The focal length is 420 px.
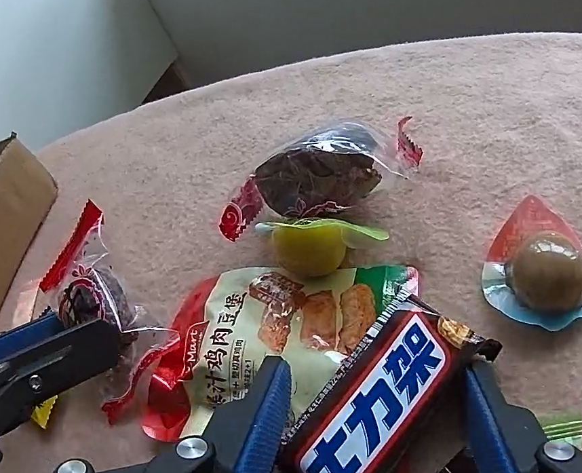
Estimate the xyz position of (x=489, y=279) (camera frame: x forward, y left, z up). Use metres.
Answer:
(0.126, -0.065, -0.014)

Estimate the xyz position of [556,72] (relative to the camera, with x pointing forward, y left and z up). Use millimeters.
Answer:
(171, -131, 88)

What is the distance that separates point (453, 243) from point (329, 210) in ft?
0.153

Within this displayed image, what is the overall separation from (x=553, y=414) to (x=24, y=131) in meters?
0.630

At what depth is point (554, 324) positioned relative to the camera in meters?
0.104

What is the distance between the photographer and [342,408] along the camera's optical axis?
100mm

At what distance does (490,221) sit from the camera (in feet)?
0.459

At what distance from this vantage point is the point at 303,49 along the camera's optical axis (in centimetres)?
69.9

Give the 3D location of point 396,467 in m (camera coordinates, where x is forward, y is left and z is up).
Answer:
(0.105, -0.028, -0.067)

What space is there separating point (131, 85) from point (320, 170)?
648 mm

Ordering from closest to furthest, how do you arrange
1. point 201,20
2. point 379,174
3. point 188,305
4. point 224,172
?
1. point 379,174
2. point 188,305
3. point 224,172
4. point 201,20

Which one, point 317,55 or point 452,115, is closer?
point 452,115

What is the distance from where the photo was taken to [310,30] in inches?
26.16

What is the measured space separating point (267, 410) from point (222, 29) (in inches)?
29.48

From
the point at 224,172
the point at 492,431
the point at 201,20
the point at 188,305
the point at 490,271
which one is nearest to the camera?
the point at 492,431

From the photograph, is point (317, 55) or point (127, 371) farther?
point (317, 55)

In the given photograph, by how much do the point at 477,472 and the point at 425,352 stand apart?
0.034 metres

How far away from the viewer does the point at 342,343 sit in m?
0.130

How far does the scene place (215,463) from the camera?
7.5cm

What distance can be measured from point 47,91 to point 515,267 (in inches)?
24.84

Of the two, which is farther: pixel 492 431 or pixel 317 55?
pixel 317 55

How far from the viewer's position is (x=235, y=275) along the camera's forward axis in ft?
0.553

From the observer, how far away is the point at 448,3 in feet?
1.810
